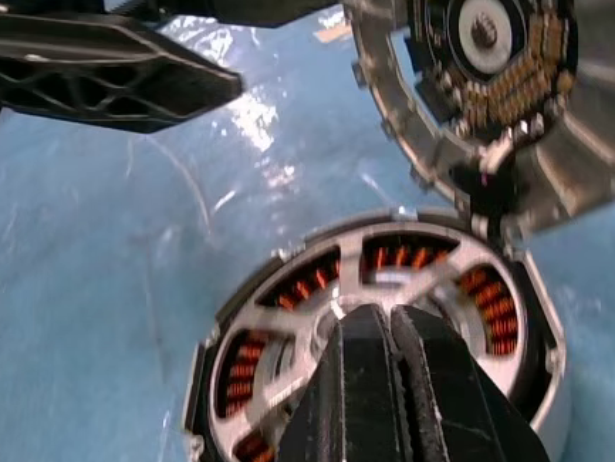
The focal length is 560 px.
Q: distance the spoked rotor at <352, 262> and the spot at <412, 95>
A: About 46 millimetres.
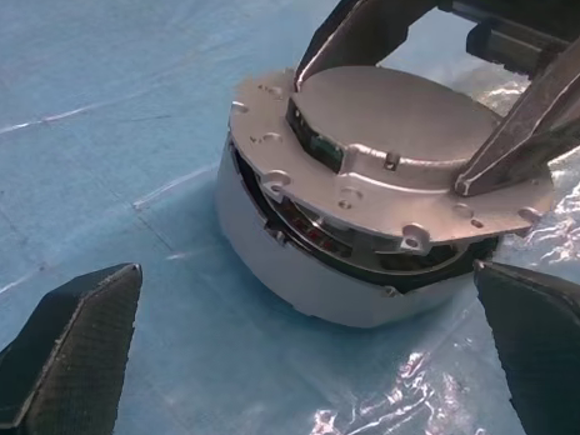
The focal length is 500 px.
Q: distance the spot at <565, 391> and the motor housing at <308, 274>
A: About 66 millimetres.
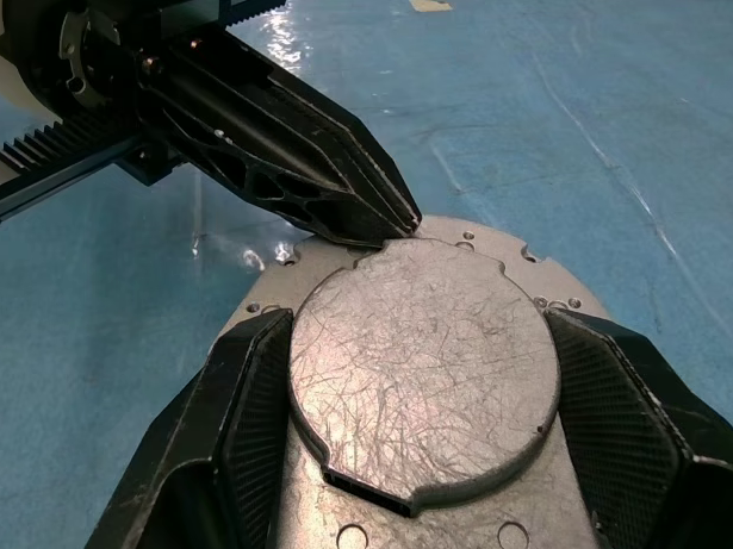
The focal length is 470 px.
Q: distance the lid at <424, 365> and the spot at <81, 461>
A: About 90 millimetres.
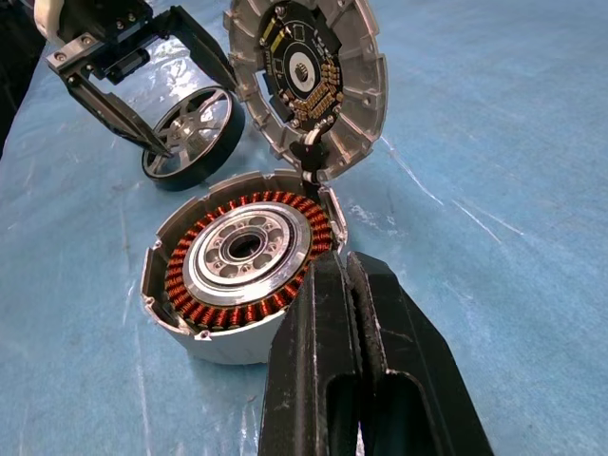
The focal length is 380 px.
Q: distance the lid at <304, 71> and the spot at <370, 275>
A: About 105 millimetres.
